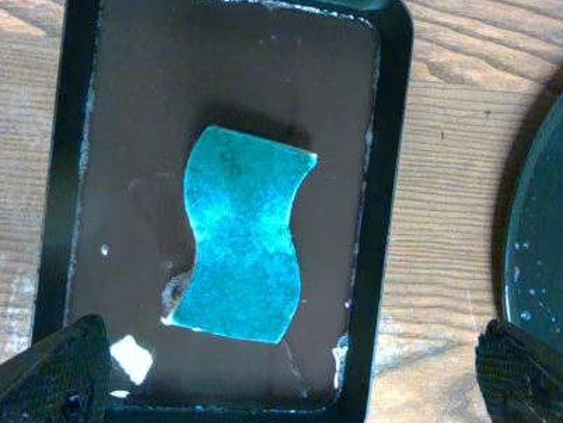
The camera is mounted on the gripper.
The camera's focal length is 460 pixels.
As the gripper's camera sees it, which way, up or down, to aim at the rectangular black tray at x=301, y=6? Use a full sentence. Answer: In my own camera frame, to point at the rectangular black tray I have to go up.
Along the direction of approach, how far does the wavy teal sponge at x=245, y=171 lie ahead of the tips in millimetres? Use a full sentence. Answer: Counting only the direction the gripper points, the wavy teal sponge at x=245, y=171 is ahead of the jaw tips by 166 mm.
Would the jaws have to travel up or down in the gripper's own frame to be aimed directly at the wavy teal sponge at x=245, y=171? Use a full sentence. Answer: In the gripper's frame, pointing straight at the wavy teal sponge at x=245, y=171 requires the gripper to move down.
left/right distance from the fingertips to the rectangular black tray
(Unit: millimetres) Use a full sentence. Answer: Lining my fingers up with the rectangular black tray takes a sideways move of 4 mm right.
